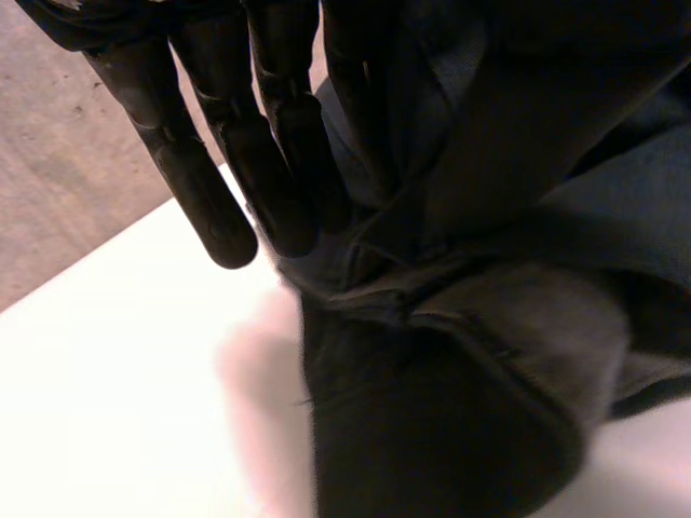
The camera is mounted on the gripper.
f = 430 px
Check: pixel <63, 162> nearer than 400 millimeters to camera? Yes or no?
no
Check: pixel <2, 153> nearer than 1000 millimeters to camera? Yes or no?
yes
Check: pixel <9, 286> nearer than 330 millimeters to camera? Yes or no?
no
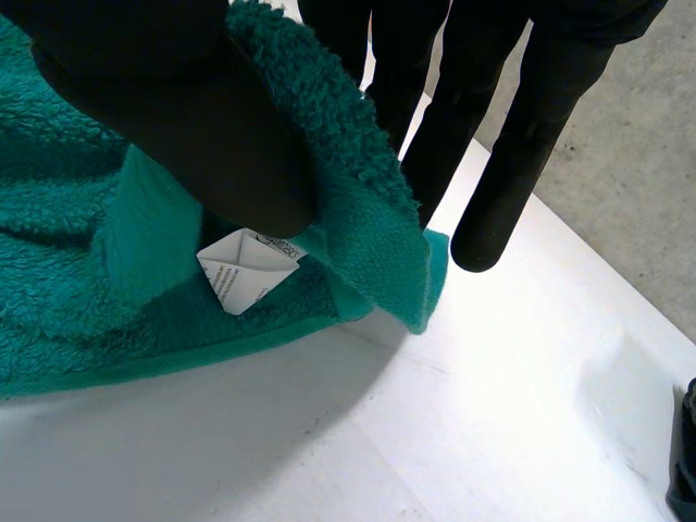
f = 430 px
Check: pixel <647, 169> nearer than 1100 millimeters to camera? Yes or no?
yes
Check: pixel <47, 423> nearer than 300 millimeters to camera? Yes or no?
yes
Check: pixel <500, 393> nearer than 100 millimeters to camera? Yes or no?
no
